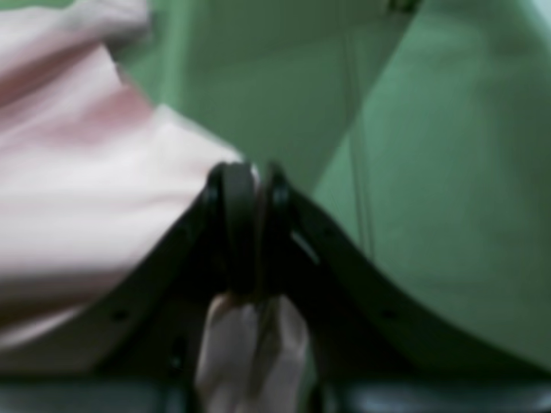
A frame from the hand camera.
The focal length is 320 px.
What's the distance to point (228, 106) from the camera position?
22.1 cm
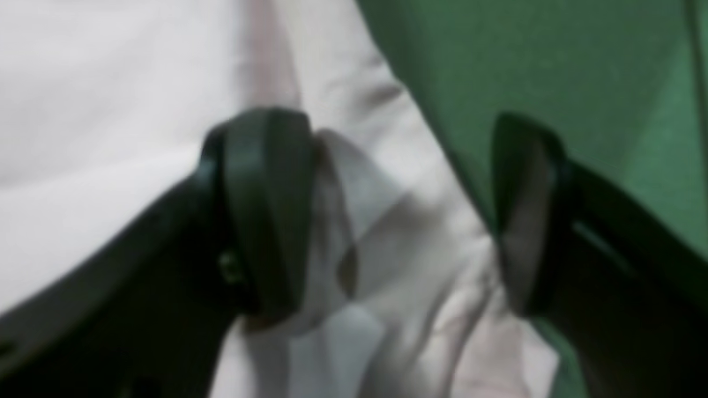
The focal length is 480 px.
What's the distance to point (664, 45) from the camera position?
12.1 cm
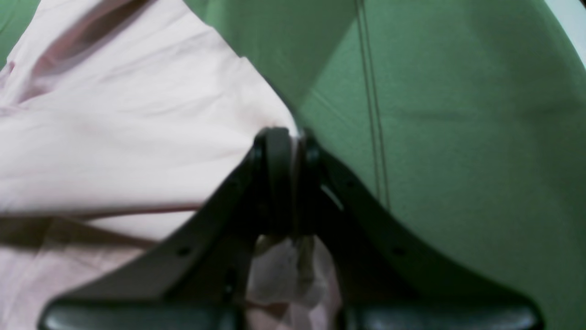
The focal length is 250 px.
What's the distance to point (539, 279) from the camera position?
14.0 cm
